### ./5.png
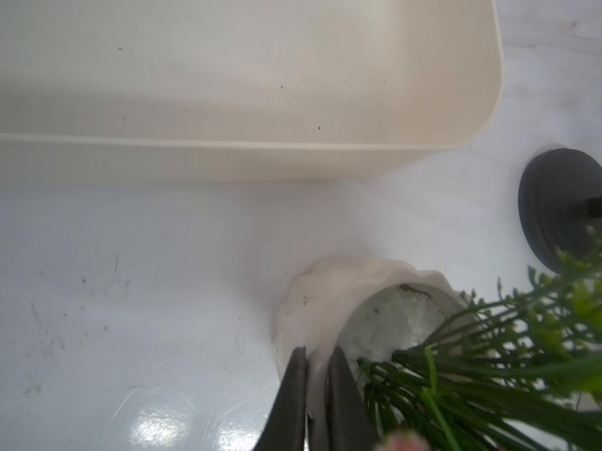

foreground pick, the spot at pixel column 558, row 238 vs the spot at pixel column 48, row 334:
the spot at pixel column 48, row 334
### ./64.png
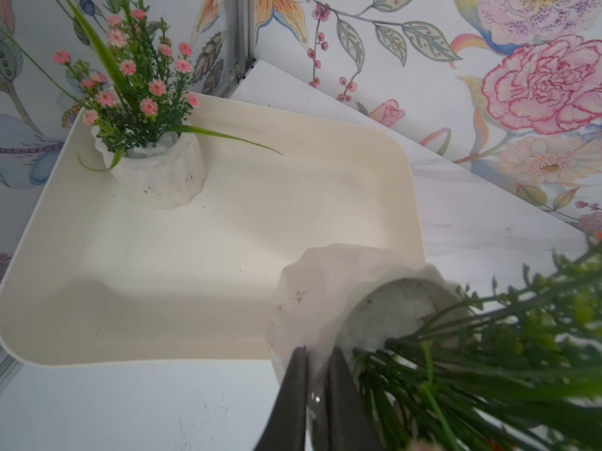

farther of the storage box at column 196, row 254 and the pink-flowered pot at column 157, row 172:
the storage box
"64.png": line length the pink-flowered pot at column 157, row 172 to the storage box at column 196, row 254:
93mm
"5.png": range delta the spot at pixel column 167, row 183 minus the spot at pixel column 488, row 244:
-45mm
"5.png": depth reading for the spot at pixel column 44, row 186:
144mm
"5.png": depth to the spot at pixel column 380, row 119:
187mm
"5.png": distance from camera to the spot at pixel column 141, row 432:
143mm
